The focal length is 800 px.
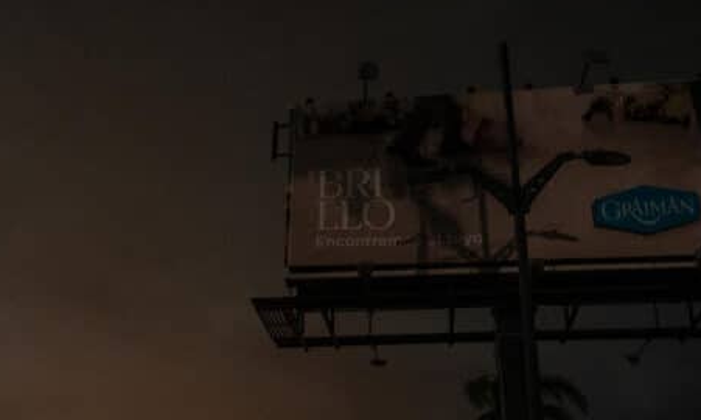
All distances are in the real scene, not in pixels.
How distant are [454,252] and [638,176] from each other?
17.5 ft

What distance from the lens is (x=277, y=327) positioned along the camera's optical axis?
21.8 m

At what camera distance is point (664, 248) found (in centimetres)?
2092

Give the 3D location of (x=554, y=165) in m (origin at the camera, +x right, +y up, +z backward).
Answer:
(3.64, 0.76, -14.88)

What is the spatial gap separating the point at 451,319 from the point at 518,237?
7.94m

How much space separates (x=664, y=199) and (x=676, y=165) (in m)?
1.17

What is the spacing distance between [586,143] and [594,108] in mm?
1144

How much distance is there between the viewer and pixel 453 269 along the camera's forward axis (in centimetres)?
2075

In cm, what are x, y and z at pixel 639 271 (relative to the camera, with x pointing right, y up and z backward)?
(731, -160, -2097)

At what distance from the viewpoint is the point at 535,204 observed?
2155cm

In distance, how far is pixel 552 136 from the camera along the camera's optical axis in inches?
878

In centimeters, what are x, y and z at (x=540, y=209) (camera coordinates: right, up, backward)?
(493, -2, -2150)

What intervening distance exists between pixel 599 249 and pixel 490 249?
2711 mm

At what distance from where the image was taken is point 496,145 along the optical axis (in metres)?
22.2

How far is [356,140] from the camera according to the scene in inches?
903

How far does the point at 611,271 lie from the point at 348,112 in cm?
832

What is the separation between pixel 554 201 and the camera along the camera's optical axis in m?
21.6

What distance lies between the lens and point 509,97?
15401mm
